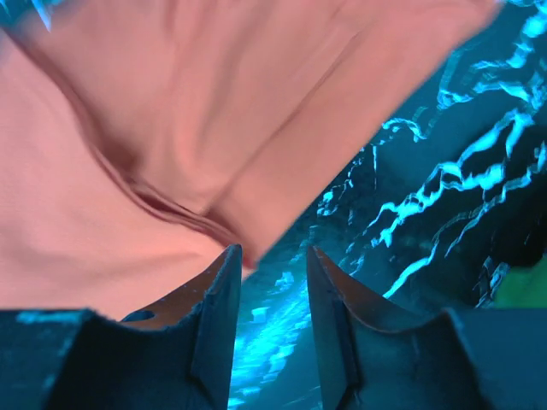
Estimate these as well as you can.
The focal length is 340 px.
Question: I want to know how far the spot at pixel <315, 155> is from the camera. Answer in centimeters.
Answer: 22.6 cm.

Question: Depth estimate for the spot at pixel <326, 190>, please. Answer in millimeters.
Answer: It's 248 mm away.

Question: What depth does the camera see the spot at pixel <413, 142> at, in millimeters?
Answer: Around 247 mm.

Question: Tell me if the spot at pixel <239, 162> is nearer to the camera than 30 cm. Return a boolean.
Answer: True

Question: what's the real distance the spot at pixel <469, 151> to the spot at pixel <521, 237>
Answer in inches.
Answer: Best guess: 3.4 in.

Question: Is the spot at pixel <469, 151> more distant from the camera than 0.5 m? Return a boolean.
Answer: False

